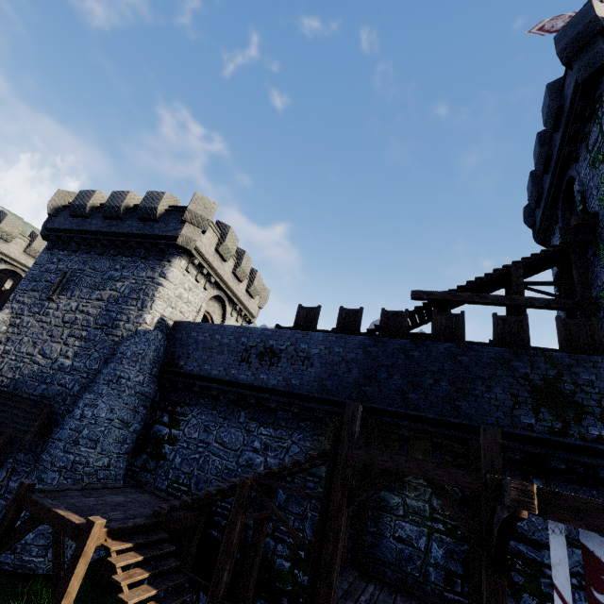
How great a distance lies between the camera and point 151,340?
14.3 meters

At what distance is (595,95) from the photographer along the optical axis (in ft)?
36.4

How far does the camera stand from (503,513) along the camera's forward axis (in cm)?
472

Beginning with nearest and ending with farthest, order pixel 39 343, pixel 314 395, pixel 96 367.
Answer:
pixel 314 395
pixel 96 367
pixel 39 343

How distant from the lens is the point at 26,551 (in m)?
10.0

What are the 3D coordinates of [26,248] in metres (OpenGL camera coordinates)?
(-23.43, 4.54, -25.72)

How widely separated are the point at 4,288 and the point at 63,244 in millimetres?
13766

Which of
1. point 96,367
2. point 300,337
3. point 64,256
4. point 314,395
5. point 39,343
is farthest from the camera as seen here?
point 64,256

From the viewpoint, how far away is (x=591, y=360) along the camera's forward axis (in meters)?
8.86

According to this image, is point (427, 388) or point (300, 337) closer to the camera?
point (427, 388)

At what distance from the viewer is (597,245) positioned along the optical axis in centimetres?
1087

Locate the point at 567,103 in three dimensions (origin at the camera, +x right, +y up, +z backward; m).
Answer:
(11.12, 8.32, -12.64)

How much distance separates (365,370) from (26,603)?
12051 millimetres

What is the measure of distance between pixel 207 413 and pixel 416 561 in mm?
9114

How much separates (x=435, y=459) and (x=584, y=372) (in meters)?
5.00

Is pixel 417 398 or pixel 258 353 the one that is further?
pixel 258 353

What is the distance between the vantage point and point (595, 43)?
35.7 feet

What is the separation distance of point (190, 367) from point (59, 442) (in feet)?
17.6

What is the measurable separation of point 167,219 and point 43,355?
902cm

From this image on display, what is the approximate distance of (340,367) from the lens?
1152 centimetres

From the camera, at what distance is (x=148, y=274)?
1573cm

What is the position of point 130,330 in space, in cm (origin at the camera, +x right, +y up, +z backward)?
(-813, -137, -1434)

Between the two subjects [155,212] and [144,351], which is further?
[155,212]
